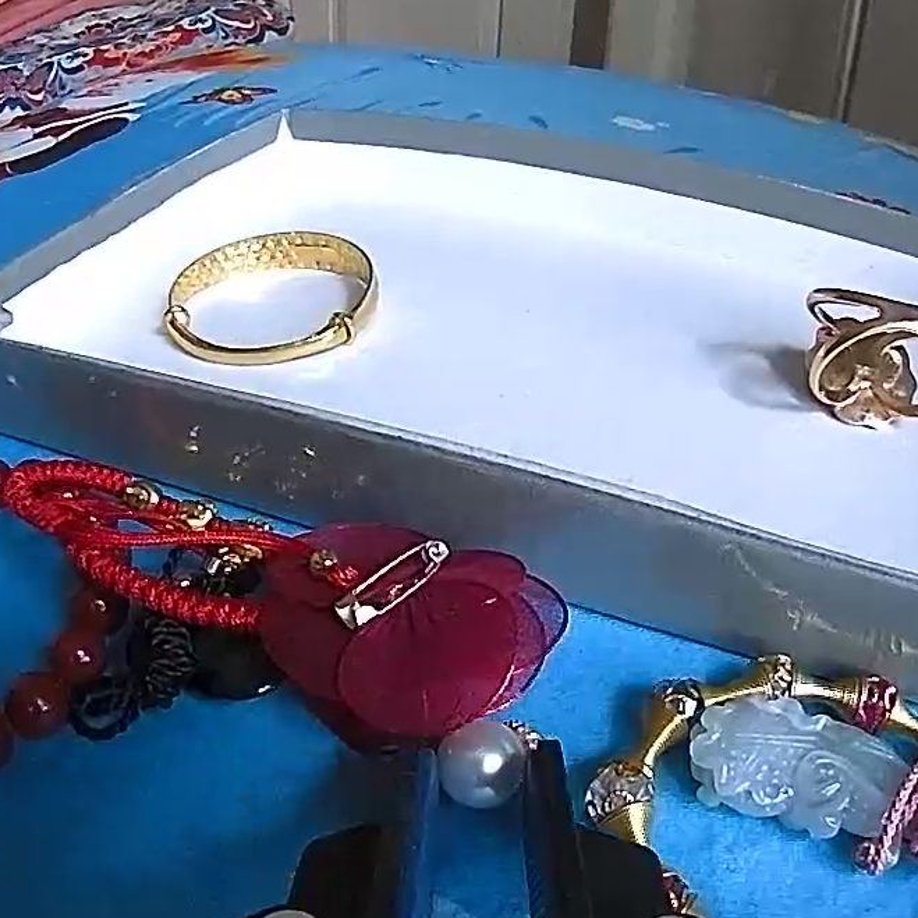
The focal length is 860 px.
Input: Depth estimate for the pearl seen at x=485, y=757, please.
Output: 11.7 cm
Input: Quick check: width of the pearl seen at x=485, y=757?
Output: 1.2 cm
